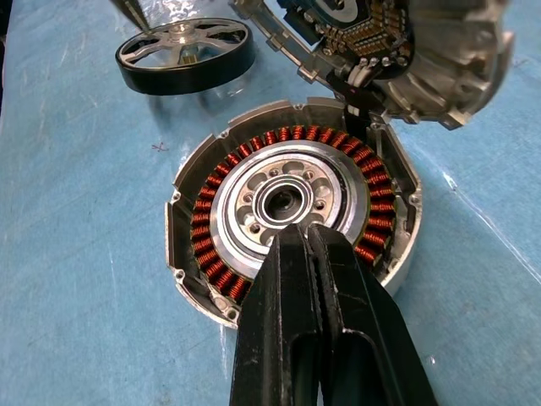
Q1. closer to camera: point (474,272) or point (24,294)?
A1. Point (474,272).

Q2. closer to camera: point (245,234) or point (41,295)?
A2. Point (245,234).

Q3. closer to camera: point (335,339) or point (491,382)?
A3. Point (335,339).

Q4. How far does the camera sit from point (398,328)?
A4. 6.1 cm.

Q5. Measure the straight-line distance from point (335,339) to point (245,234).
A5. 6.5 cm.

